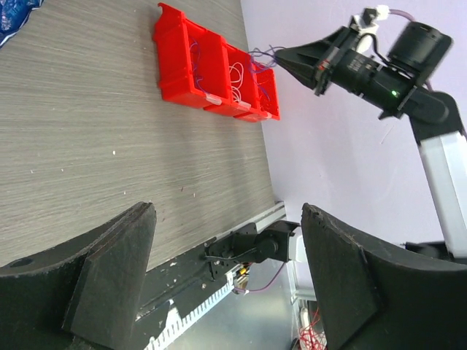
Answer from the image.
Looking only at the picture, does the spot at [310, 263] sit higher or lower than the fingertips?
Lower
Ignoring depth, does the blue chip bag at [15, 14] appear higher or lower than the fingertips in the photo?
Higher
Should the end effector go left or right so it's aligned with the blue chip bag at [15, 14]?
Left
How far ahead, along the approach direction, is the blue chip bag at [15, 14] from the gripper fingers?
10 in
